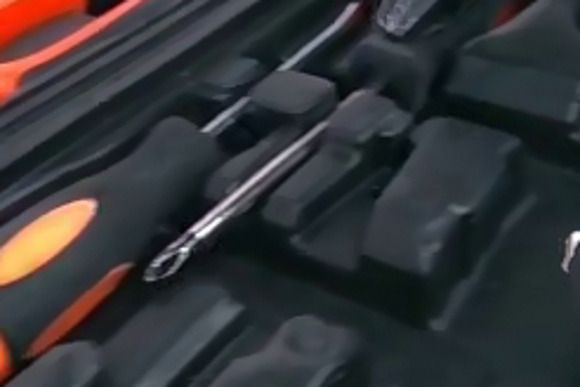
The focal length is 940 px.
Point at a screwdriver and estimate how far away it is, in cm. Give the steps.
Position in the image: (45, 272)
Opposite edges: (57, 195), (120, 280)
Apparent span = √((120 - 57)² + (280 - 195)²) = 106 px
Physical span ≈ 2.2 cm
Distance = focal length × physical span / apparent span = 940 × 2.2 / 106 = 19.5 cm
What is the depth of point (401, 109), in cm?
23.9
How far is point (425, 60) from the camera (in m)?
0.24
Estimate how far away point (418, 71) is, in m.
0.24
